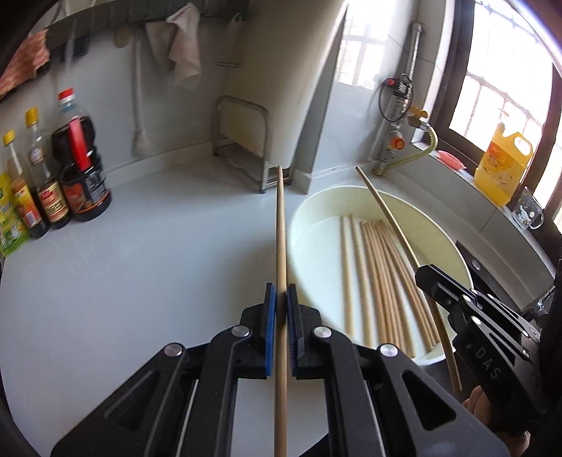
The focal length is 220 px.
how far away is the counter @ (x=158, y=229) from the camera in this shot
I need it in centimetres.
31.8 centimetres
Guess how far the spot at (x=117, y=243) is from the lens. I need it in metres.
0.282 metres
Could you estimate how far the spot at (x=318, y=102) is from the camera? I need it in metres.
0.335 metres
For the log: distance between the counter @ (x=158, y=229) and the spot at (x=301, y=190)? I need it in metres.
0.296 metres
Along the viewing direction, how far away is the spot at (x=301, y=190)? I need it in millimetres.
454 millimetres
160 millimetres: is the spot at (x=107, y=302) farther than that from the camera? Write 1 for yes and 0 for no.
1
